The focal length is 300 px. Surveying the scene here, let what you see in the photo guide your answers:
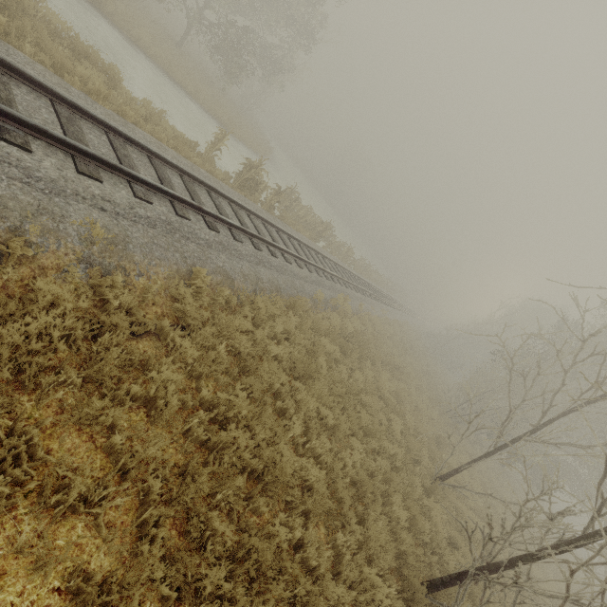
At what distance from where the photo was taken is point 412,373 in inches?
717

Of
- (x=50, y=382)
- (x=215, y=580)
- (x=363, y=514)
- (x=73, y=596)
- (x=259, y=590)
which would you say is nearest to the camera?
(x=73, y=596)

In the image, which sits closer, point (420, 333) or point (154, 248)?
point (154, 248)

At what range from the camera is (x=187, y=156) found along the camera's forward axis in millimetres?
10938

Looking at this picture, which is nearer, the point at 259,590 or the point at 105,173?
the point at 259,590

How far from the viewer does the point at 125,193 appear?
5676 mm

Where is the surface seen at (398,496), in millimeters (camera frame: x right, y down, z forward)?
(2262, 4581, 7203)

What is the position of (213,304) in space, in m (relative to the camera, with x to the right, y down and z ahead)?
(-1.87, 0.03, 6.32)

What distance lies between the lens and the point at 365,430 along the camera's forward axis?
870 cm

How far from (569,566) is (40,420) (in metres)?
6.97

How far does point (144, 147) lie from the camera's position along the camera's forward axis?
7.13 meters

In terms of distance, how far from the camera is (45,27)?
25.9 feet

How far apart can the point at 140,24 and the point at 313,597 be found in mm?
27384

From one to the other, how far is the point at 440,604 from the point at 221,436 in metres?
5.73

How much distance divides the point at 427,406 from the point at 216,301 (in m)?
14.0

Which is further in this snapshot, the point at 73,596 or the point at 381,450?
the point at 381,450

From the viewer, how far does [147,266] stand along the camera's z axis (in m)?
5.32

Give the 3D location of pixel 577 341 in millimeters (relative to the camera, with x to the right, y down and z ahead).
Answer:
(17876, 2509, 19828)

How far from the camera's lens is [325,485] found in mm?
5625

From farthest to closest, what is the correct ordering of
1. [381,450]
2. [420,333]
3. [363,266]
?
[420,333] > [363,266] > [381,450]

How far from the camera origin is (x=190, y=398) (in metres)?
4.61

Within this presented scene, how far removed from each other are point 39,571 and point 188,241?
18.4ft

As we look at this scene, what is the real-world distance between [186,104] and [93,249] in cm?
1734
